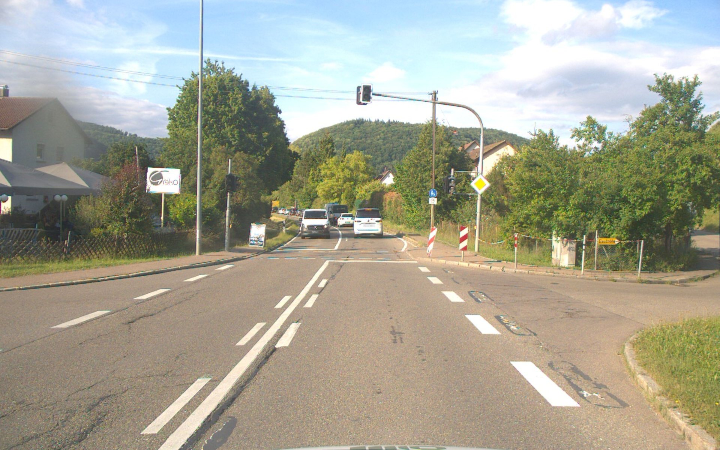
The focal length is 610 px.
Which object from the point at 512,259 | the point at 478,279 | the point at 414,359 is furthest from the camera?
the point at 512,259

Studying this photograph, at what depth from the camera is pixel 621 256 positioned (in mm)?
20351

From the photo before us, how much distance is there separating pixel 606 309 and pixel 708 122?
14.1 metres

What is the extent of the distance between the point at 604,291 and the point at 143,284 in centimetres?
1068

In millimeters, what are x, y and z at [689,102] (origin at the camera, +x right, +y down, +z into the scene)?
(11271, -3951, 21089)

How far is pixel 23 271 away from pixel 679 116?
69.4 ft

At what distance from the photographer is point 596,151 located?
72.0 feet

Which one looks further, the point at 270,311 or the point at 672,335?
the point at 270,311

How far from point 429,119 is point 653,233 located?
1037 inches

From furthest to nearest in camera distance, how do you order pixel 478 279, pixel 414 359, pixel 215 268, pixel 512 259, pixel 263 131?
pixel 263 131 > pixel 512 259 > pixel 215 268 > pixel 478 279 > pixel 414 359

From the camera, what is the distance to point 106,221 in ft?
78.2

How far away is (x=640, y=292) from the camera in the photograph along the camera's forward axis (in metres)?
14.0

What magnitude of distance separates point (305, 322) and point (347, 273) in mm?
7576

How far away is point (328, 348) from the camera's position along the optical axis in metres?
7.08

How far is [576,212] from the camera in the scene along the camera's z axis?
20718mm

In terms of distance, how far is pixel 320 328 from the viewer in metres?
8.29

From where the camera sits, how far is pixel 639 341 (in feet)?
23.8

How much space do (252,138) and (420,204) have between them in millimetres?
21668

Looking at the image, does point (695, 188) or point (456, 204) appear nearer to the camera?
point (695, 188)

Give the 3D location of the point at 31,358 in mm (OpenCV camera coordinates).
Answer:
(-3705, 1450, 6705)

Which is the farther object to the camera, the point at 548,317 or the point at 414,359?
the point at 548,317

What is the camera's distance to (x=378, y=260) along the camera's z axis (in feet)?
68.5

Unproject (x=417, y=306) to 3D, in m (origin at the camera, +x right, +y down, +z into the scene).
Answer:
(0.89, 1.38, 10.28)
